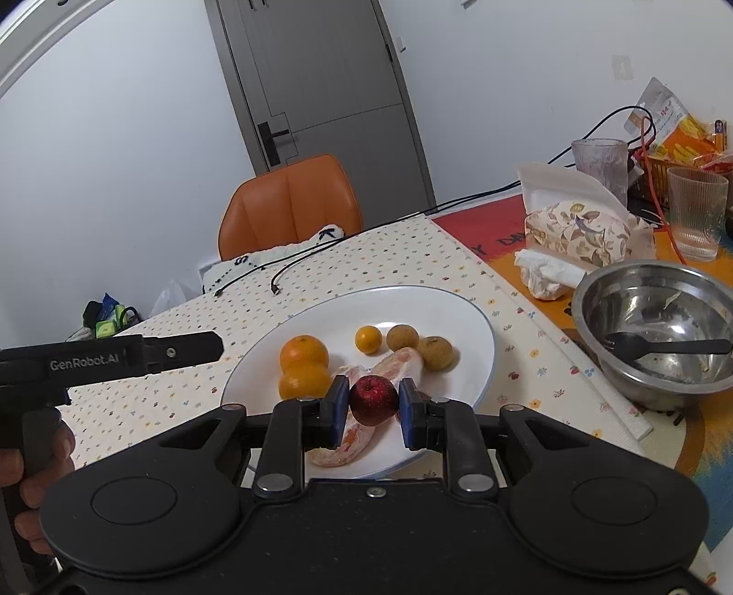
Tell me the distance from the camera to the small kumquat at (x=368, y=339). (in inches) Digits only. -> 11.3
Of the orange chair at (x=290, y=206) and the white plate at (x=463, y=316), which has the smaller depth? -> white plate
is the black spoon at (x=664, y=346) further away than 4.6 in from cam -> Yes
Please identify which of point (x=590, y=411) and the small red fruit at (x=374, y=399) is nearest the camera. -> small red fruit at (x=374, y=399)
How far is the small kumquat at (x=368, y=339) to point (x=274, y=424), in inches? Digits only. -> 8.3
